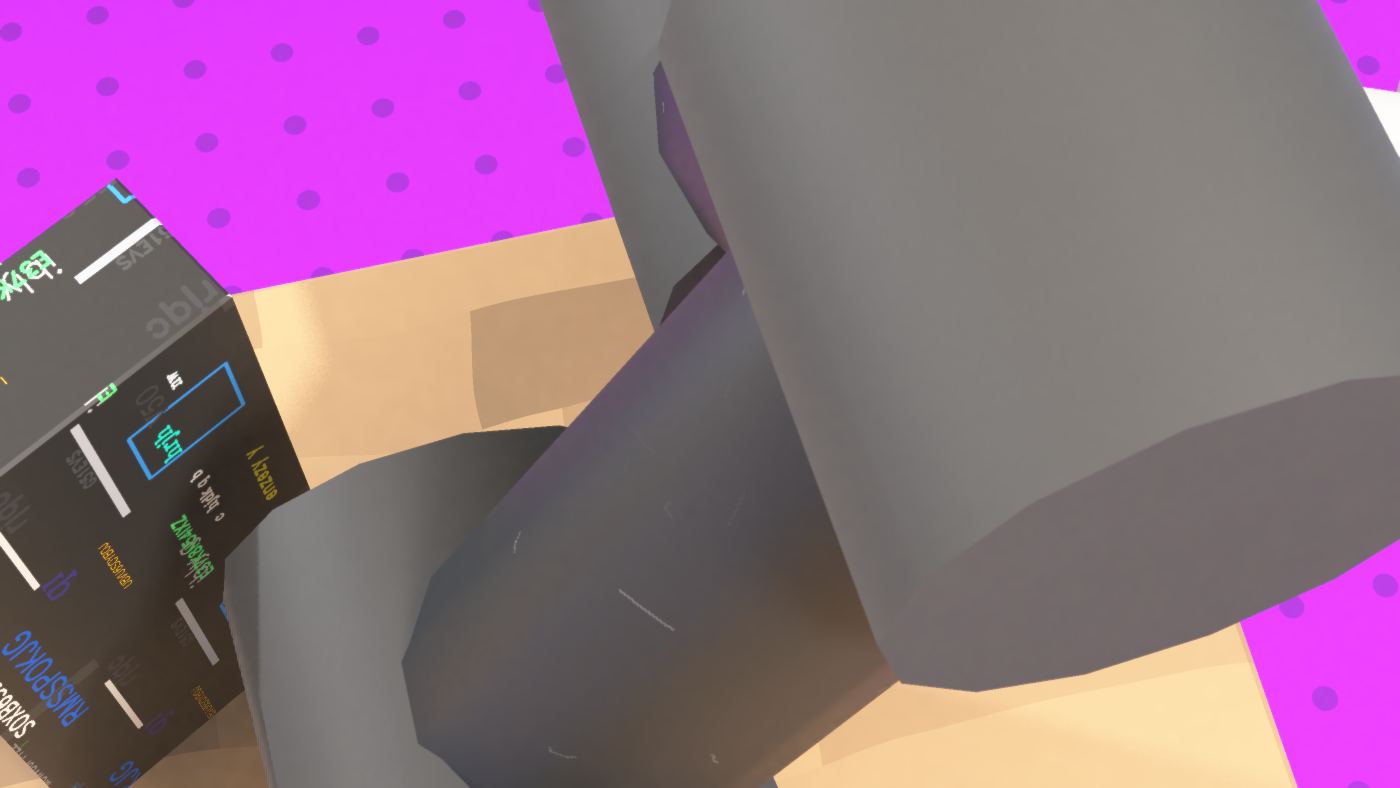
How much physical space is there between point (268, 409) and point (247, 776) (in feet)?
0.427

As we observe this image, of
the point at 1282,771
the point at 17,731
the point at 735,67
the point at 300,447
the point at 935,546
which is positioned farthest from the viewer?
the point at 300,447

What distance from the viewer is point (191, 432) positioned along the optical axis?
482 mm

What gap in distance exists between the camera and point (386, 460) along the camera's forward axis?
1.450ft

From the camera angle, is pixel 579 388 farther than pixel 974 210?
Yes

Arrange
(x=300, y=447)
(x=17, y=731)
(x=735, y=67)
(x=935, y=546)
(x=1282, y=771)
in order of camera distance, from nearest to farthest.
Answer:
(x=935, y=546) < (x=735, y=67) < (x=17, y=731) < (x=1282, y=771) < (x=300, y=447)

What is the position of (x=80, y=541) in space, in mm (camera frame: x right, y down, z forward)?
(-128, 30, 480)

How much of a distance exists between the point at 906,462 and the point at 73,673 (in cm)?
28.5

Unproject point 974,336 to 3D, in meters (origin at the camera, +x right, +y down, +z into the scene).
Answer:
(0.034, -0.007, 0.287)

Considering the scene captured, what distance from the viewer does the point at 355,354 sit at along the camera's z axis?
63.9cm

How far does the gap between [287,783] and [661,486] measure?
125mm

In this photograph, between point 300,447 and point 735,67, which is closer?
point 735,67

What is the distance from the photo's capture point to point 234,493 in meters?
0.515

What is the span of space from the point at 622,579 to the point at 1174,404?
0.120m

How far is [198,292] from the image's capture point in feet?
1.494

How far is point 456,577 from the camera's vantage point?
41.6 centimetres

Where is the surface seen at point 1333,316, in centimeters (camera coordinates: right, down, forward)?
(7.6, -0.9, 27.9)

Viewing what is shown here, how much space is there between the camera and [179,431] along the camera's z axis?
1.567ft

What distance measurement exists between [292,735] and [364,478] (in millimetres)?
50

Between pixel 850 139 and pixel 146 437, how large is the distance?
21.5 cm

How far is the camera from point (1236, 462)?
288mm

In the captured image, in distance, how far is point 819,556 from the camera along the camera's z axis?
34.3 centimetres
